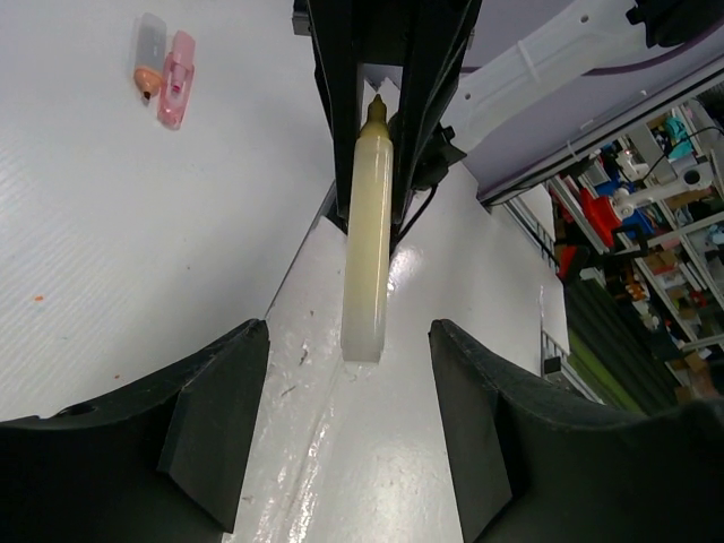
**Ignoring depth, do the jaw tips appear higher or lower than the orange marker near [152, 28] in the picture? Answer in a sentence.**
In the picture, the jaw tips appear lower than the orange marker near [152, 28].

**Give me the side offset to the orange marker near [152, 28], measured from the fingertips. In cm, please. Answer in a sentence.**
To line the gripper up with the orange marker near [152, 28], it needs to move 19.6 cm left.

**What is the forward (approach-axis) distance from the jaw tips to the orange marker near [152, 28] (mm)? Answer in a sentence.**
Depth-wise, along the approach, the orange marker near [152, 28] lies in front of the fingers by 366 mm.

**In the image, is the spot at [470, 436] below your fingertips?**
Yes.

